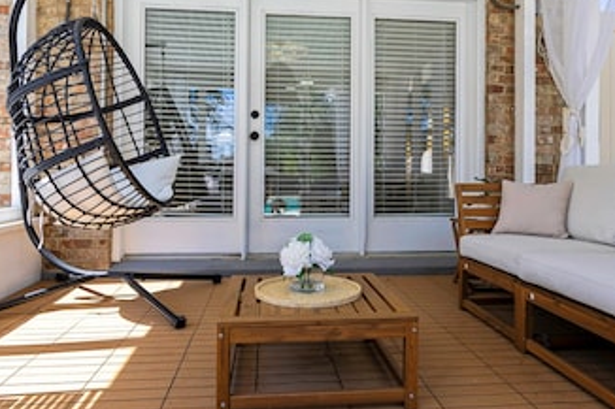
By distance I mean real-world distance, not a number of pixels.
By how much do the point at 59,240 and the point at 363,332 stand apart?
283cm

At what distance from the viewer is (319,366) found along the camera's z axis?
85.2 inches

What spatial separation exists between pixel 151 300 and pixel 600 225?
231cm

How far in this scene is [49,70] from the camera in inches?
95.5

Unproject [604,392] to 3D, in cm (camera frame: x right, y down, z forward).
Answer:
(102, 64, 178)

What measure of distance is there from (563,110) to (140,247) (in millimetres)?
3383

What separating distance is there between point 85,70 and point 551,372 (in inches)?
94.8

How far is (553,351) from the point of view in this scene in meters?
2.35

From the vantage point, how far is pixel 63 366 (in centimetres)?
213

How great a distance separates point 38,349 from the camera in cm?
231

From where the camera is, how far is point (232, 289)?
2173mm

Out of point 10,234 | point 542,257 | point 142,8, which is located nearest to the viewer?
point 542,257

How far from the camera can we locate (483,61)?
13.4 ft

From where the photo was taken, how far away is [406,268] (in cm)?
388

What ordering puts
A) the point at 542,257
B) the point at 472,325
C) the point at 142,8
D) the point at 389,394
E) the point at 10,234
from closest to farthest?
the point at 389,394, the point at 542,257, the point at 472,325, the point at 10,234, the point at 142,8

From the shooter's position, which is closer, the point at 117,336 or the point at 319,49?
the point at 117,336

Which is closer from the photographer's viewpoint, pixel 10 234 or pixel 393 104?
pixel 10 234

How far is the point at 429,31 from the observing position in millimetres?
4097

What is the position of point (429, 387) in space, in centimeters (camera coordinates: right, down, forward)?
(46, 68, 195)

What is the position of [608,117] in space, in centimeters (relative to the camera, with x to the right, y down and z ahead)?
(234, -68, 390)

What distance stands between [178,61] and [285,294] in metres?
2.58

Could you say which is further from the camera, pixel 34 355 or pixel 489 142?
pixel 489 142

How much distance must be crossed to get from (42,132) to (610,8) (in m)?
3.61
